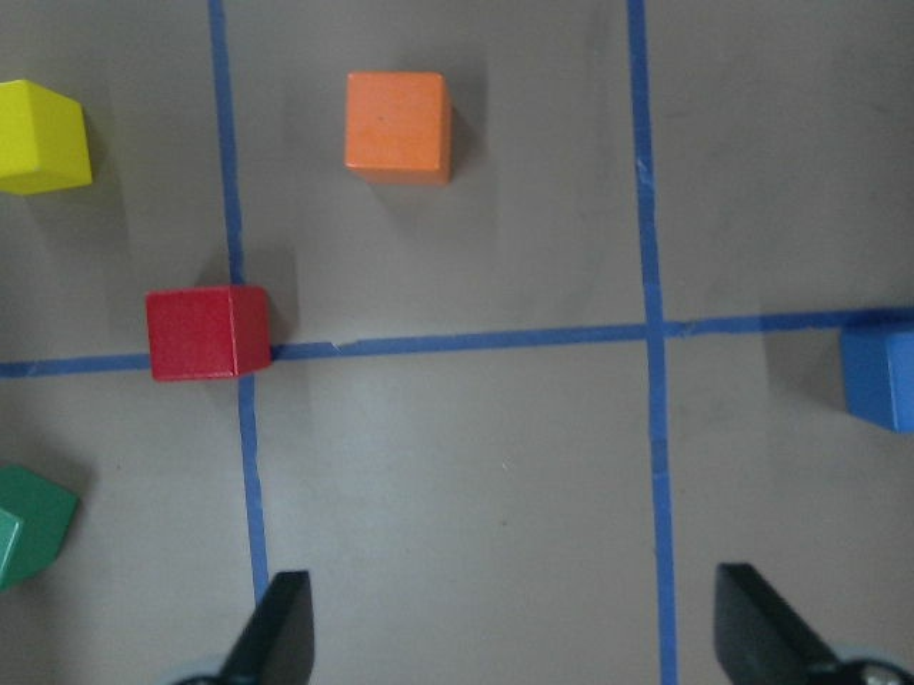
wrist cam: the yellow cube @ (43, 129) above or below the jaws' center line, how far
A: down by 15.6 centimeters B: up by 15.6 centimeters
B
wrist cam: the red block @ (207, 331) above or below the jaws' center line, how far
A: down by 4.6 centimeters B: up by 4.6 centimeters
B
wrist cam: the blue block @ (877, 353) above or below the jaws' center line, how far
A: up by 3.6 centimeters B: down by 3.6 centimeters
A
